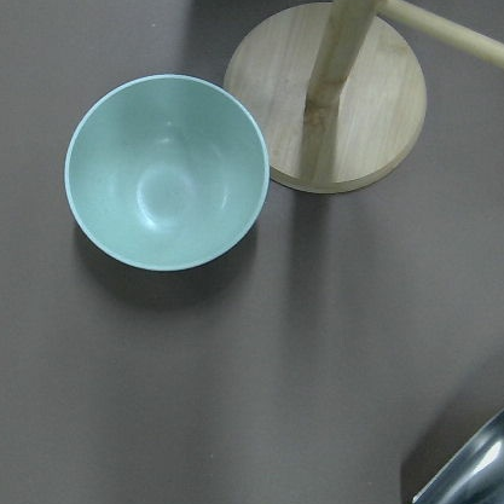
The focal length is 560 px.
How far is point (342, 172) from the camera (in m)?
0.41
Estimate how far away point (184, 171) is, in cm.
41.5
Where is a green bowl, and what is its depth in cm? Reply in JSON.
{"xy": [168, 164], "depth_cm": 41.6}
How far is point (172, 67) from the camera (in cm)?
44.4
